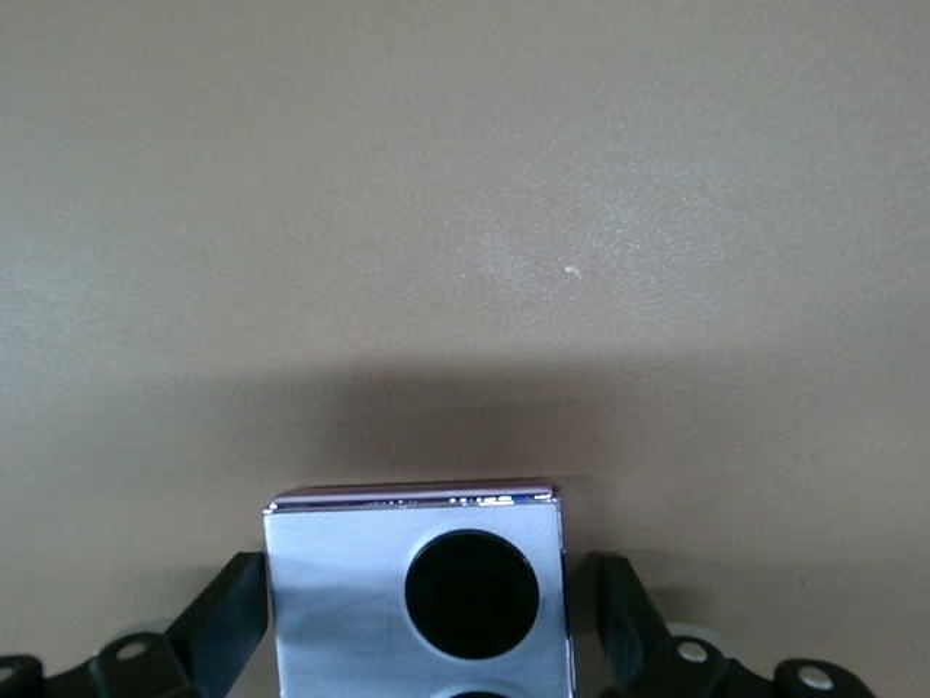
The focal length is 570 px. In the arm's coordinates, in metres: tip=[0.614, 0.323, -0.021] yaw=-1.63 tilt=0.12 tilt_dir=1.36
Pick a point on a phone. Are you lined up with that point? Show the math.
Phone: pixel (340, 589)
Going straight down, the gripper lands at: (434, 568)
Offset right in the picture ≈ -0.017 m
Offset up in the picture ≈ 0.007 m (measured in the arm's xy plane; from this camera angle, the point appears below the landing spot)
Picture right, in the arm's axes = (cos(yaw), sin(yaw)) = (cos(-1.63), sin(-1.63)) = (-0.059, -0.998)
Picture up, in the arm's axes = (-sin(yaw), cos(yaw)) = (0.998, -0.059)
Move = offset right × picture right + offset up × picture up = -0.017 × (-0.059, -0.998) + 0.007 × (0.998, -0.059) = (0.008, 0.017) m
New position = tip + move = (0.614, 0.323) + (0.008, 0.017) = (0.622, 0.340) m
Distance to move = √(0.008² + 0.017²) = 0.019 m
Lined up (within 0.02 m)? 0.019 < 0.02, so yes
